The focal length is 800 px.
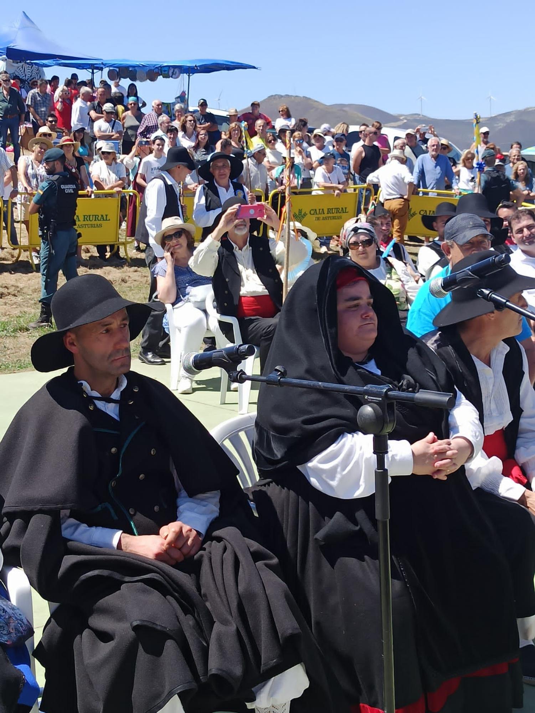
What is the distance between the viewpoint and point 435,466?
2.86 meters

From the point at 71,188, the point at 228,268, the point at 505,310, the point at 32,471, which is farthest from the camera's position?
the point at 71,188

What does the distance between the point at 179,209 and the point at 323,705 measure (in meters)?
7.29

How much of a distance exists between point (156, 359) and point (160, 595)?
6.02 metres

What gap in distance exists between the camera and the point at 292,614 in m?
2.54

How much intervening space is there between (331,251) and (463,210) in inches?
337

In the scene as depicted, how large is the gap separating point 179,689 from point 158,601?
29 cm

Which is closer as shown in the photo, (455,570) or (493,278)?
(455,570)

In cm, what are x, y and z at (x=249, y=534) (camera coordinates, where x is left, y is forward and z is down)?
(7, 292, 65)

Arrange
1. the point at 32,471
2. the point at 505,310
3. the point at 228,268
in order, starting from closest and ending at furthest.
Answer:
the point at 32,471 → the point at 505,310 → the point at 228,268

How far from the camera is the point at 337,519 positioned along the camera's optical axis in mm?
2867

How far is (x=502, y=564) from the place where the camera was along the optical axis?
9.70 ft

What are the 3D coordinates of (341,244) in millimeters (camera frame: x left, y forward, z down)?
(-725, 7812, -1087)

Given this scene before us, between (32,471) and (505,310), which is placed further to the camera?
(505,310)

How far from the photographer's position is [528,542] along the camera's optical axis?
123 inches

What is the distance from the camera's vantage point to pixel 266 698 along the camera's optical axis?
2504 mm

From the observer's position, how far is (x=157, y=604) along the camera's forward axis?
2.49m

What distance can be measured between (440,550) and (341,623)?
1.47 ft

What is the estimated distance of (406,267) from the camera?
804 cm

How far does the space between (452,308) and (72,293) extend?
1642mm

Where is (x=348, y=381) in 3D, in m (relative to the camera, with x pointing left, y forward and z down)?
(-0.30, 3.00, 0.10)

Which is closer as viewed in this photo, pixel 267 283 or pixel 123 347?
pixel 123 347

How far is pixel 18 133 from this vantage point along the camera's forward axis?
17.5 metres
